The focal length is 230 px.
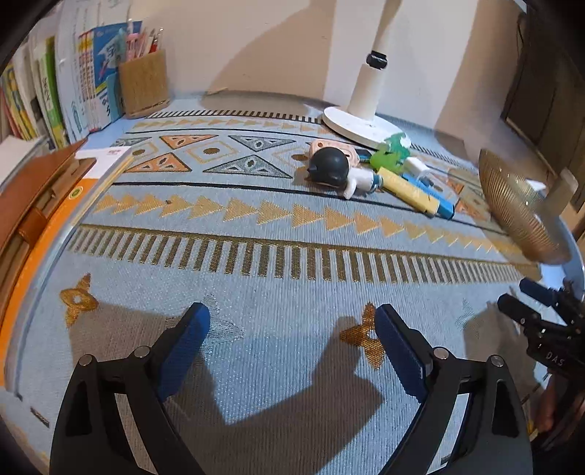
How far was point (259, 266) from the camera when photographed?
0.143 metres

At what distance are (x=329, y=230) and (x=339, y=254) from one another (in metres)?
0.023

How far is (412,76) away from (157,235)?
0.510 metres

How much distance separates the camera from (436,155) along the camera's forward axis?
35.0 centimetres

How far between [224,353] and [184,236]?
8.7cm

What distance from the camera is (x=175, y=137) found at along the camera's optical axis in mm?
243

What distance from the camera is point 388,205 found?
20.8 centimetres

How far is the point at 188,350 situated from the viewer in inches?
3.26

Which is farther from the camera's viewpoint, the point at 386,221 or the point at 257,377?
the point at 386,221

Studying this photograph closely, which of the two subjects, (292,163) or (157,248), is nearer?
(157,248)

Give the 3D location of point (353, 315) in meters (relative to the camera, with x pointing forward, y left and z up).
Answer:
(0.130, -0.039, -0.044)

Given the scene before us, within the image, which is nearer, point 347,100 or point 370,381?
point 370,381

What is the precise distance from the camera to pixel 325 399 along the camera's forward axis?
0.096 meters

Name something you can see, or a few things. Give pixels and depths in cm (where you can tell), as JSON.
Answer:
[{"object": "woven pen holder", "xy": [143, 84], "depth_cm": 25.5}, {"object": "ribbed amber glass bowl", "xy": [519, 208]}, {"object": "green plastic toy", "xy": [388, 155], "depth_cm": 24.4}, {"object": "dark-headed figurine", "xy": [329, 168], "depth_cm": 18.0}, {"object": "yellow block", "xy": [408, 190], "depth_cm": 20.9}]

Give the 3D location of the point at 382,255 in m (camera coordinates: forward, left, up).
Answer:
(0.164, -0.072, -0.009)

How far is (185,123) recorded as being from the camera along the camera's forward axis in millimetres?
273

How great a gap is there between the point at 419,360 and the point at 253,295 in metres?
0.096

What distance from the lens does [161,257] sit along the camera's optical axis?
0.135 meters
